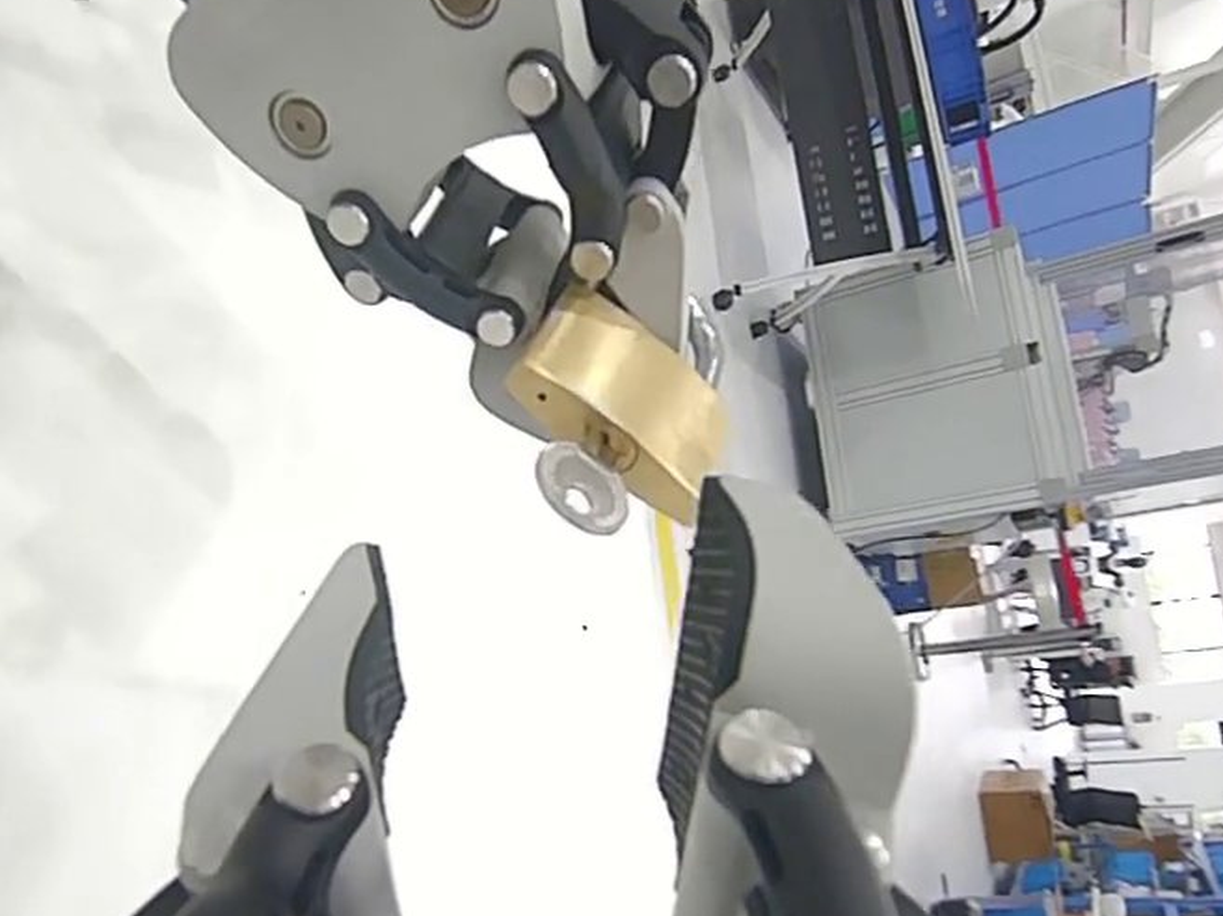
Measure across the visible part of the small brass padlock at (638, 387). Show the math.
Real size ~ 2.8 cm
Endpoints: (591, 455), (669, 344)
Size in pixels = sqrt((669 - 591)**2 + (455 - 344)**2) = 136 px
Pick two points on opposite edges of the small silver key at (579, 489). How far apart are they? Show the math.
Real size ~ 2.4 cm
Endpoints: (537, 458), (622, 522)
Size in pixels = sqrt((622 - 537)**2 + (522 - 458)**2) = 106 px
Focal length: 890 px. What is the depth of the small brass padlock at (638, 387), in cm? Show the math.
Depth = focal length * real size / size in pixels = 890 * 2.8 / 136 = 18.3 cm
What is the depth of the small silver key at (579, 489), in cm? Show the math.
Depth = focal length * real size / size in pixels = 890 * 2.4 / 106 = 20.2 cm
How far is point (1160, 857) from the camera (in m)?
4.986
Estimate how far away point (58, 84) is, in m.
0.258
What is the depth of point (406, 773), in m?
0.324
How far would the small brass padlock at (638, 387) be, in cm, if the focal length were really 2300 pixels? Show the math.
Depth = focal length * real size / size in pixels = 2300 * 2.8 / 136 = 47.4 cm
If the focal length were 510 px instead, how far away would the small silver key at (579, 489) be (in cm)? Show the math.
Depth = focal length * real size / size in pixels = 510 * 2.4 / 106 = 11.5 cm
